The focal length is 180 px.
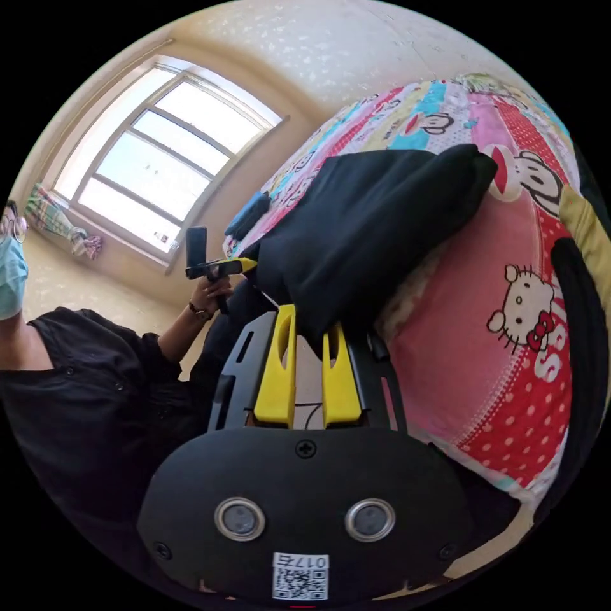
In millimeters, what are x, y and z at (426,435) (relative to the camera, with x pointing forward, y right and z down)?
(123, 119, 118)

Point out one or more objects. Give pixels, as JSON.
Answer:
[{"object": "striped cartoon sheet", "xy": [509, 331]}, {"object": "black pants", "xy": [375, 216]}, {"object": "window", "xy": [159, 172]}]

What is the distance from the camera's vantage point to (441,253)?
145mm

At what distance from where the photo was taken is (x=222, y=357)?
1.409 ft

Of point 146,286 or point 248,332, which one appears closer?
point 248,332

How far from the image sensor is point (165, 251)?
1210 millimetres

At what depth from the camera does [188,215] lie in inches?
46.57

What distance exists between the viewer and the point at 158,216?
110.0 centimetres

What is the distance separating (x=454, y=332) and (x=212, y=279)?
391 mm

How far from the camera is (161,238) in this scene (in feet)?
3.636

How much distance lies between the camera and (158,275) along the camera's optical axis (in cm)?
118.7

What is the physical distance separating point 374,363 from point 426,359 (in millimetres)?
89

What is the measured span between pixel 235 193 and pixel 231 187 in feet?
0.195

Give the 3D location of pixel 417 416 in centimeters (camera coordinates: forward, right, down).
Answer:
(12.9, 10.6, 9.6)

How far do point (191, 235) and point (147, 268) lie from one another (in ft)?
4.357

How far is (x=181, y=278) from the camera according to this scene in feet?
4.285

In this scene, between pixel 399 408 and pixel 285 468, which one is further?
pixel 399 408

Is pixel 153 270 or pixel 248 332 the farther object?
pixel 153 270
